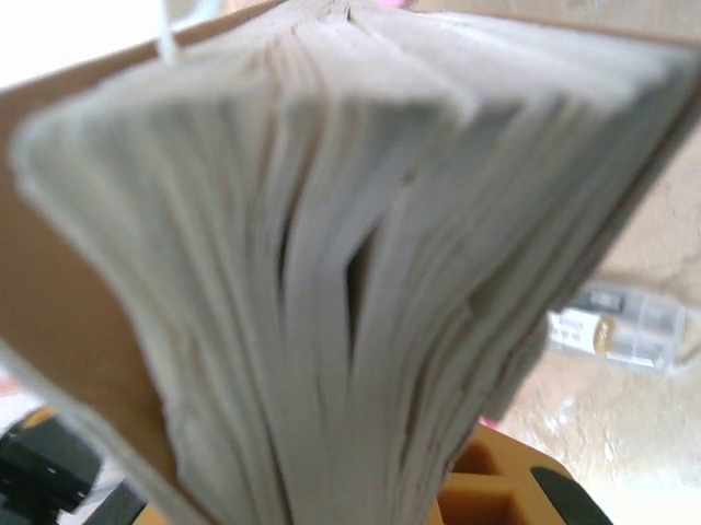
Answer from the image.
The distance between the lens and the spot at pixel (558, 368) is 10.8 in.
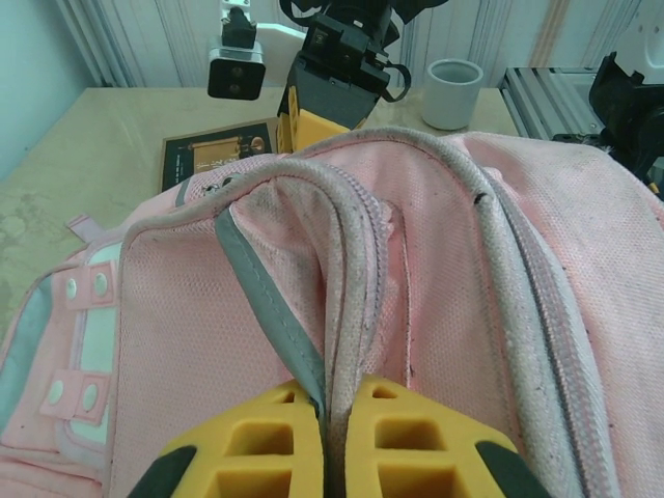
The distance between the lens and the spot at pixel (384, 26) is 12.9 in.
